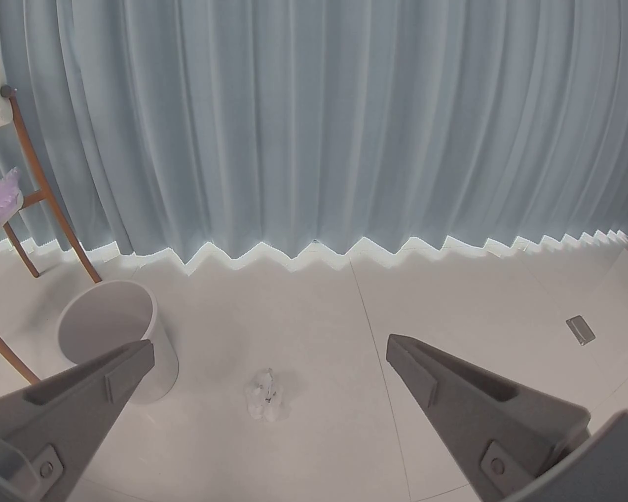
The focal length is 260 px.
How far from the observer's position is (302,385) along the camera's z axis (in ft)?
1.885

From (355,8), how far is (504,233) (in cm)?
95.6

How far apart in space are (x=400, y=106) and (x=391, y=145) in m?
0.114

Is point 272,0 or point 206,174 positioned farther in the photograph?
point 206,174

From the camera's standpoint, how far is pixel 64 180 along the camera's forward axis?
59.8 centimetres

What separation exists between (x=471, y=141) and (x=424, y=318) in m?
0.534

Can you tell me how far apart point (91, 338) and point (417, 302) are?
34.08 inches

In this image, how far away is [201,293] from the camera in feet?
2.472

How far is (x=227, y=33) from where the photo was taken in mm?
444

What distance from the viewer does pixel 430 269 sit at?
86.3cm

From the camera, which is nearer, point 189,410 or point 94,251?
point 189,410

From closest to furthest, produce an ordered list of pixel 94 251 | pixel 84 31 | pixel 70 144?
pixel 84 31
pixel 70 144
pixel 94 251

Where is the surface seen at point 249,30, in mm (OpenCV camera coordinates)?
(-138, -524, 462)

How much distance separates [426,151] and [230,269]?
2.351 ft

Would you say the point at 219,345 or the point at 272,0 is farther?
the point at 219,345

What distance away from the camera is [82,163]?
599mm

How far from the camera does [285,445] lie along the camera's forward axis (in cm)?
47.0

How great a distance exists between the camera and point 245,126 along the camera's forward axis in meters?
0.633

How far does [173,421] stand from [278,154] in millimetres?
729

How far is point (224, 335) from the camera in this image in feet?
2.157

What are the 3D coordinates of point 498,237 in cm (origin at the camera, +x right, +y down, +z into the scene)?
(75.2, -3.4, 93.4)

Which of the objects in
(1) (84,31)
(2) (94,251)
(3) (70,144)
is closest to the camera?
(1) (84,31)

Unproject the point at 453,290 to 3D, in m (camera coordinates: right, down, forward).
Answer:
(0.452, 0.133, 0.795)
